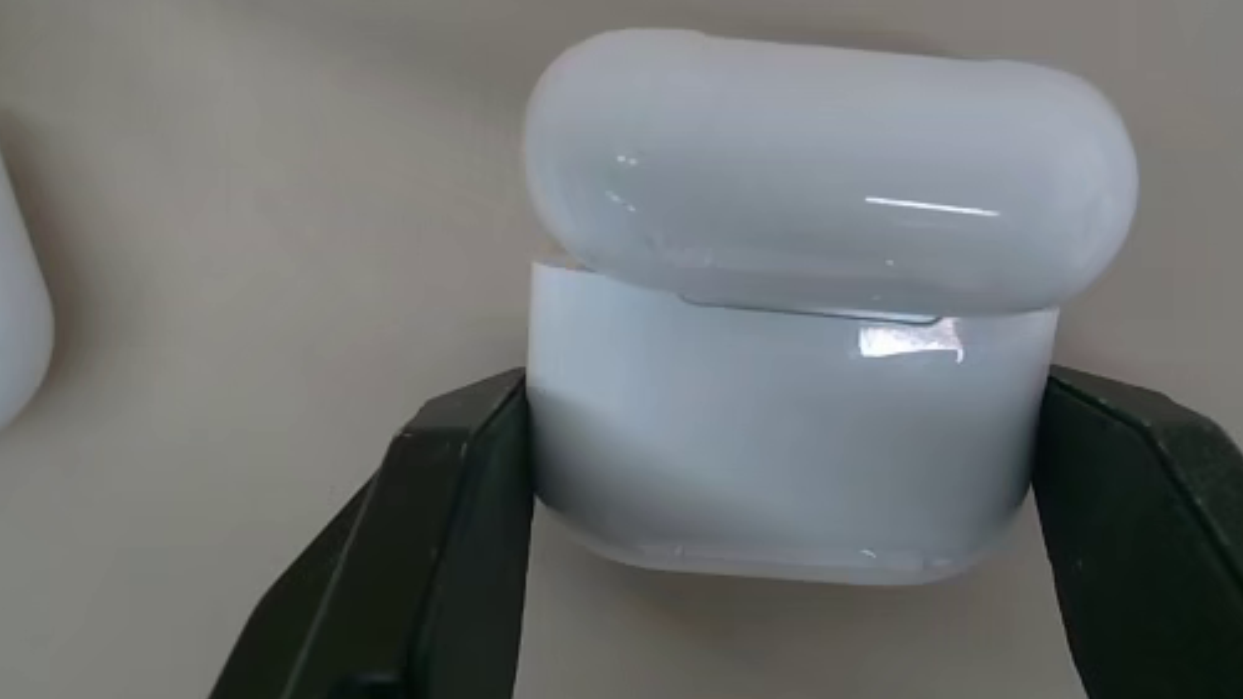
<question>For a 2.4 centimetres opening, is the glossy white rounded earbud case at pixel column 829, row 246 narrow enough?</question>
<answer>nope</answer>
